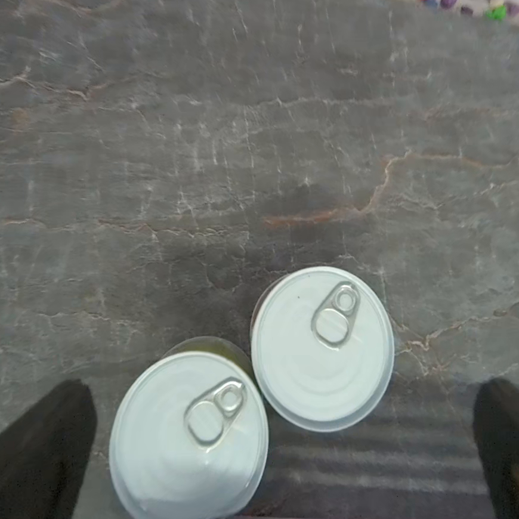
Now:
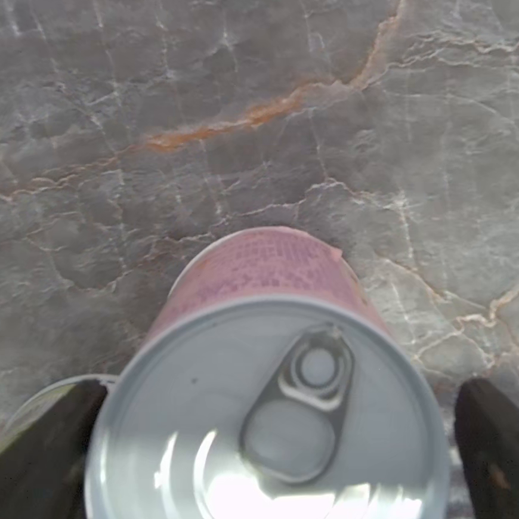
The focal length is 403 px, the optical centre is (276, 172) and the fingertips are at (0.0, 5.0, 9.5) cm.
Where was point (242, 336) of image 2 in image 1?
[314, 283]
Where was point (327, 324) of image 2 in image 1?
[349, 282]
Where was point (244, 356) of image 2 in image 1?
[318, 289]
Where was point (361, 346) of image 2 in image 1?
[362, 292]
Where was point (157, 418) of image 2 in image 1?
[284, 308]
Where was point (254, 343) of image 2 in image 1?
[322, 284]
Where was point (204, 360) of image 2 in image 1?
[299, 291]
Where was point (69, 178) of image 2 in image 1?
[223, 231]
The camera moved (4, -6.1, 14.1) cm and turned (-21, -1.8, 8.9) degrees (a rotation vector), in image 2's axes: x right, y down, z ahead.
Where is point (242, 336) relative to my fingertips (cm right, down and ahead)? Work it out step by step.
In image 1: (314, 283)
Lens distortion: small
Without the rotation = (314, 283) rotated by (21, 1.8, -8.9) degrees = (331, 125)
Parallax in y = 125 - 336 = -211 px
Pixels from centre = 125 - 172 = -47 px
Depth = (focal length × move down - pixels from centre × move ahead) / parallax = (403 × (-6.1) - (-47) × 14.1) / (-211) = (-2458.3 - (-662.7)) / (-211) = -1795.6 / (-211) = 8.5 cm
Right of the camera ≈ -0.7 cm
Down from the camera ≈ 3.3 cm
From the fingertips = (right, down, depth) - fingertips = (-0.7, 3.3, 8.5) - (0.0, 5.0, 9.5) = (-0.7, -1.7, -1.0) cm
Would closing now pinch that exact spot? no
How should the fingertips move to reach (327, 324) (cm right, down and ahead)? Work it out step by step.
In image 1: (349, 282)
Lens distortion: small
Without the rotation = (349, 282) rotated by (21, 1.8, -8.9) degrees = (365, 119)
Parallax in y = 119 - 324 = -205 px
Pixels from centre = 119 - 172 = -53 px
Depth = (focal length × move down - pixels from centre × move ahead) / parallax = (403 × (-6.1) - (-53) × 14.1) / (-205) = (-2458.3 - (-747.3)) / (-205) = -1711 / (-205) = 8.3 cm
Right of the camera ≈ 1.0 cm
Down from the camera ≈ 2.9 cm
From the fingertips = (right, down, depth) - fingertips = (1.0, 2.9, 8.3) - (0.0, 5.0, 9.5) = (1.0, -2.1, -1.2) cm
Would closing now pinch that exact spot? no
